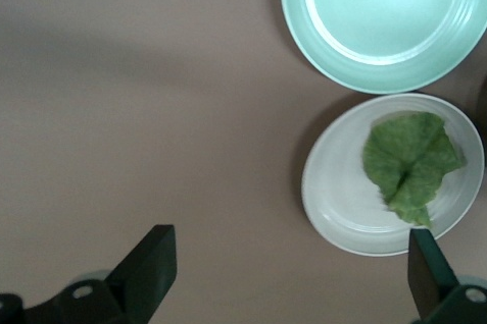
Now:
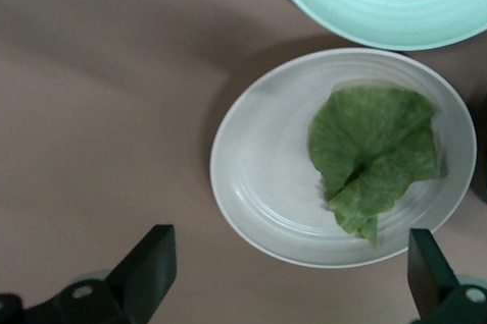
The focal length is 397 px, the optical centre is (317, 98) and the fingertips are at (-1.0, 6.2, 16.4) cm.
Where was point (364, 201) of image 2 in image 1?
[413, 197]
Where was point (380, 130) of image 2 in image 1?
[410, 145]
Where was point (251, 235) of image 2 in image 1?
[341, 243]
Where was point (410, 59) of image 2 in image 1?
[417, 94]
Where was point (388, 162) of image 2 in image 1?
[422, 165]
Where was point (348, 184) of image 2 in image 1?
[399, 188]
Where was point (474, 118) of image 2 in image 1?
[472, 119]
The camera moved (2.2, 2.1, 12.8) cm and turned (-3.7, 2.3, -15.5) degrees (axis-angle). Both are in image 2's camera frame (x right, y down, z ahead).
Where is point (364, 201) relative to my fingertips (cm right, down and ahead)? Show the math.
Same point in image 1: (413, 197)
Lens distortion: small, but the point shifts too little to triangulate reliably
Depth by eye ≈ 31.2 cm
Right of the camera = (x - centre x) · depth / focal length = (364 - 317) · 31.2 / 397 = 3.7 cm
Down from the camera = (y - centre y) · depth / focal length = (201 - 98) · 31.2 / 397 = 8.1 cm
From the fingertips = (right, down, depth) - fingertips = (3.7, 8.1, 31.2) - (-1.0, 6.2, 16.4) = (4.7, 1.9, 14.8) cm
Between the fingers? no
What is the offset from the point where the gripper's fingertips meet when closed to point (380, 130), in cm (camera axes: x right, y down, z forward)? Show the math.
Same point in image 1: (410, 145)
Lens distortion: small
Without the rotation = (410, 145) rotated by (3.7, -2.3, 15.5) degrees = (381, 140)
Shift in y = 140 - 130 = 10 px
Pixels from centre = 140 - 98 = 42 px
Depth = (focal length · move down - pixels from centre · move ahead) / shift = (397 · 2.1 - 42 · 12.8) / 10 = (833.7 - 537.6) / 10 = 296.1 / 10 = 29.6 cm
Right of the camera = (x - centre x) · depth / focal length = (380 - 317) · 29.6 / 397 = 4.7 cm
Down from the camera = (y - centre y) · depth / focal length = (130 - 98) · 29.6 / 397 = 2.4 cm
From the fingertips = (right, down, depth) - fingertips = (4.7, 2.4, 29.6) - (-1.0, 6.2, 16.4) = (5.7, -3.8, 13.2) cm
Between the fingers? no
